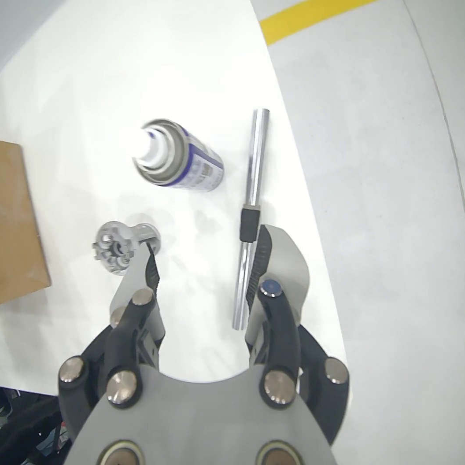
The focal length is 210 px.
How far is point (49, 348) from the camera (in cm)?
38.6
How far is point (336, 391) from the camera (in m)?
0.060
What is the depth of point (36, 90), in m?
0.282
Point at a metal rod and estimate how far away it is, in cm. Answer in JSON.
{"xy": [259, 128], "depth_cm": 19.0}
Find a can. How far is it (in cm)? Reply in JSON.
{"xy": [193, 167], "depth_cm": 14.7}
